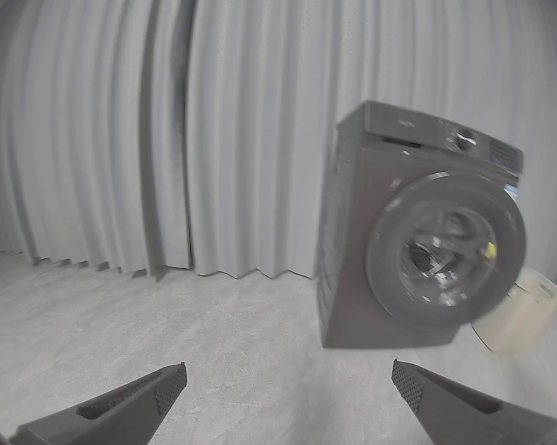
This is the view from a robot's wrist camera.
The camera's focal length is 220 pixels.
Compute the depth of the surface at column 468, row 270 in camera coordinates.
The depth is 594 millimeters.
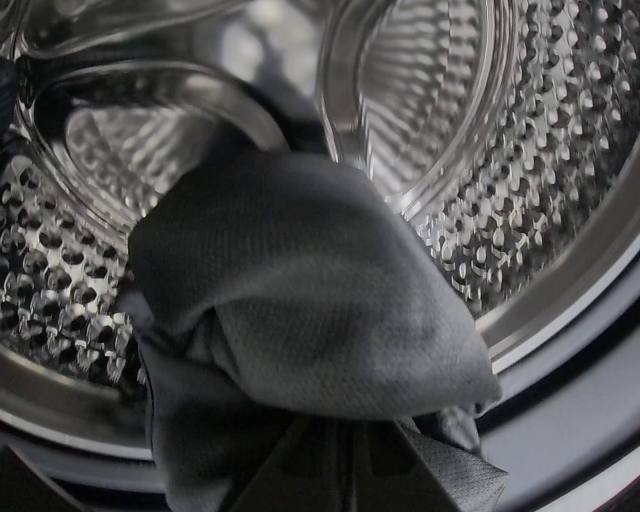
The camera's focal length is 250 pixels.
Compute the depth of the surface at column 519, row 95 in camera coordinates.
The depth is 179 millimeters.
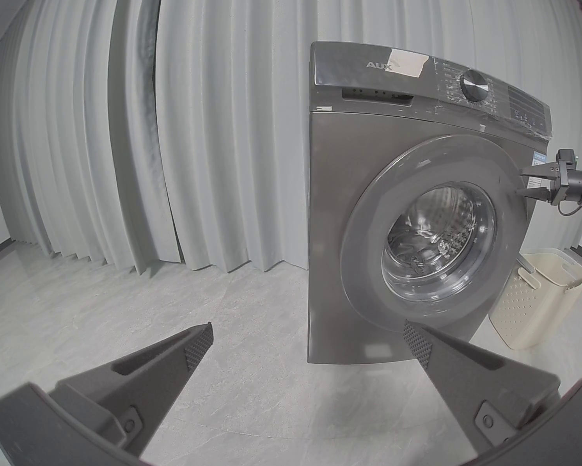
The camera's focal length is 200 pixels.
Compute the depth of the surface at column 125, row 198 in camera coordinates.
The depth is 815 millimeters.
